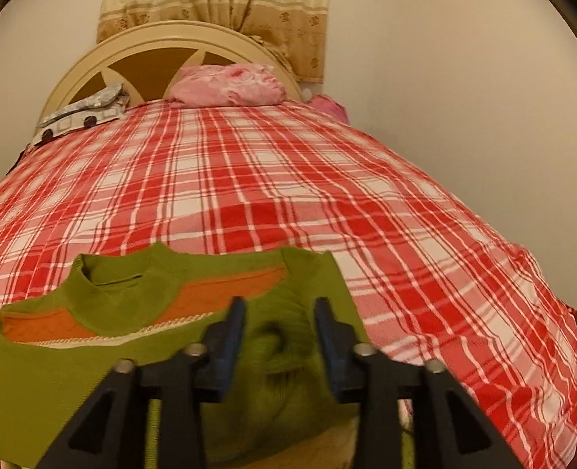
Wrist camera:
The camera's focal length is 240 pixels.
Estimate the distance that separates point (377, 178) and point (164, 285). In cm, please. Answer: 43.8 cm.
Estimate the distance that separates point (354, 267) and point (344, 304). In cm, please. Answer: 8.1 cm.
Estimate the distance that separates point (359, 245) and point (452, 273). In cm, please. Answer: 15.0 cm.
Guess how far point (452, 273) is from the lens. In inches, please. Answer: 11.3 in.
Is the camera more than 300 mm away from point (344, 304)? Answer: No.
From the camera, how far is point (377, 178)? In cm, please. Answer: 47.5 cm.
